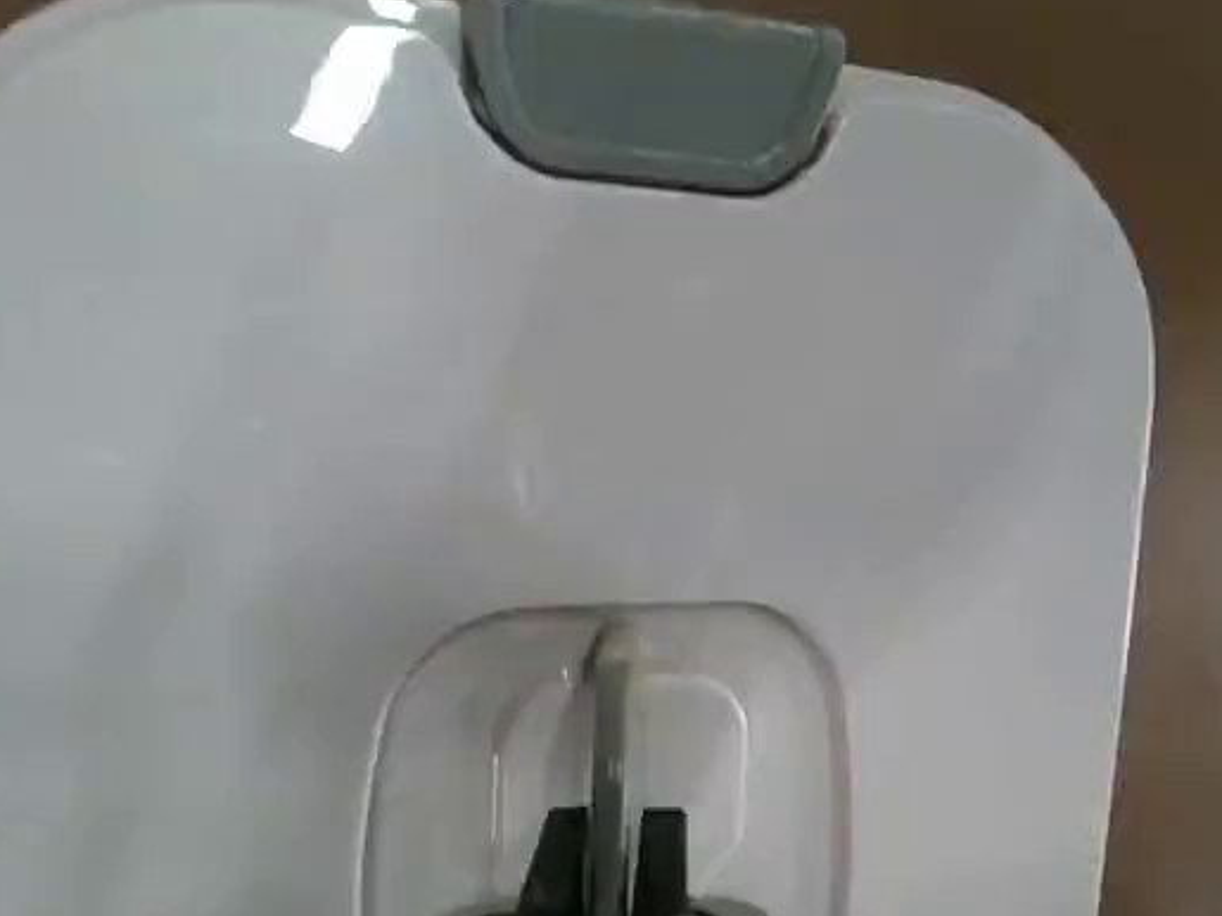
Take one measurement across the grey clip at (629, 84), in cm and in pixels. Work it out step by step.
Actual size ≈ 6.3 cm
Endpoints: (464, 41), (824, 136)
Size in pixels = √((824 - 464)² + (136 - 41)²) = 372 px
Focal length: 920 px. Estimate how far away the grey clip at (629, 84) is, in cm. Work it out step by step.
Distance from the camera = focal length × actual size / size in pixels = 920 × 6.3 / 372 = 15.6 cm
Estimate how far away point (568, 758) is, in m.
0.175
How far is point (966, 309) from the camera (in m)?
0.182
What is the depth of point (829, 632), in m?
0.184
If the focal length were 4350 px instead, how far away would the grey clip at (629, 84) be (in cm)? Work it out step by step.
Distance from the camera = focal length × actual size / size in pixels = 4350 × 6.3 / 372 = 73.7 cm
